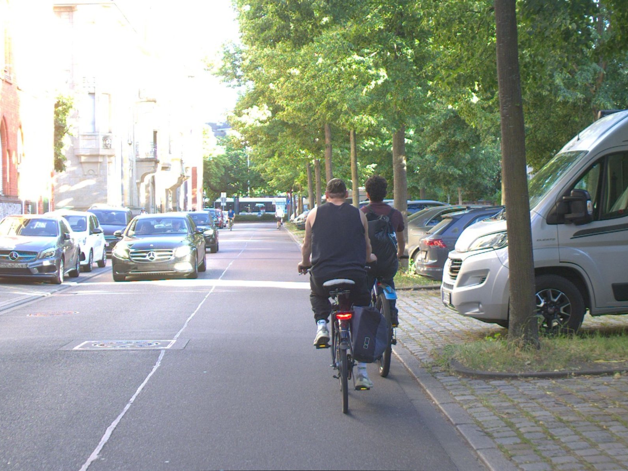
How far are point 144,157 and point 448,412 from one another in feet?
222

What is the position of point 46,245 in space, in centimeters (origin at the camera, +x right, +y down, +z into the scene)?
(-558, 20, 2795)

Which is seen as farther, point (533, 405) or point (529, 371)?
point (529, 371)

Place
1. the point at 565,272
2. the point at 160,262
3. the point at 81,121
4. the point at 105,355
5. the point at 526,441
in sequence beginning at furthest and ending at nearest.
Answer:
the point at 81,121 → the point at 160,262 → the point at 565,272 → the point at 105,355 → the point at 526,441

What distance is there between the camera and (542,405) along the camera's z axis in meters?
9.79

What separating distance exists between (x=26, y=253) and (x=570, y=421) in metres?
20.0

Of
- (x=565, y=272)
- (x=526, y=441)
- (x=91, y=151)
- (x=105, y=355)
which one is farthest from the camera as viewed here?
(x=91, y=151)

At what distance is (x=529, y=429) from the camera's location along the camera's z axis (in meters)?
8.99

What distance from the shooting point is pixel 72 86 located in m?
58.5

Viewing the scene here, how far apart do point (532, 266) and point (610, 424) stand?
329cm

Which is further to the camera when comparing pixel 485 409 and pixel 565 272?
pixel 565 272

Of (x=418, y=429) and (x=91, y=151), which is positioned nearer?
(x=418, y=429)

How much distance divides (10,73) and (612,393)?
31.7 m

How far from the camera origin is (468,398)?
10.6 m

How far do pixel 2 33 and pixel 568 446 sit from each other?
32.8 m

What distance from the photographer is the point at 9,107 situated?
39.1 m

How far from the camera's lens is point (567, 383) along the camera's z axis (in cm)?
1098

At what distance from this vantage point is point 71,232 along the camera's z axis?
1136 inches

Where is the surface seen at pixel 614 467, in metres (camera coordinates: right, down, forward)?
(1.69, 1.30, 7.59)

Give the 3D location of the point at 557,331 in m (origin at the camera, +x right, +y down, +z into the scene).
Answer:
(2.51, 0.98, 13.86)

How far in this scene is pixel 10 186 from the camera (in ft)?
129

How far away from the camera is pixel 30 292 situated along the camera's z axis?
81.4 feet

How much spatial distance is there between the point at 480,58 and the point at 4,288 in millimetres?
13960
